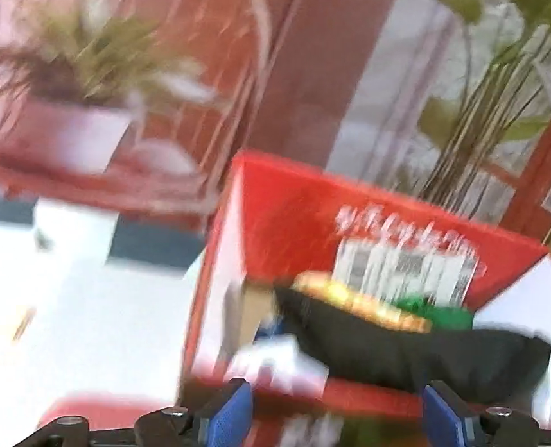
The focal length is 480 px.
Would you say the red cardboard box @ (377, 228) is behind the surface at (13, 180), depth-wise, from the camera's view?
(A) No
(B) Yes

A

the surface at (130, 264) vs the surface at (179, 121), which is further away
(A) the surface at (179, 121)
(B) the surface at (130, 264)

A

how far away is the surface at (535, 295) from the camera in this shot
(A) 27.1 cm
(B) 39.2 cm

B

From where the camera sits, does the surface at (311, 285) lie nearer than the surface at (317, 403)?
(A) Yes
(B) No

B

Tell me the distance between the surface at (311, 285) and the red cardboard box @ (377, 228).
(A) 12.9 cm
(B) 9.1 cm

B

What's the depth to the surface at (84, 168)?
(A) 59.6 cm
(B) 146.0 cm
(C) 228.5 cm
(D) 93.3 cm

A

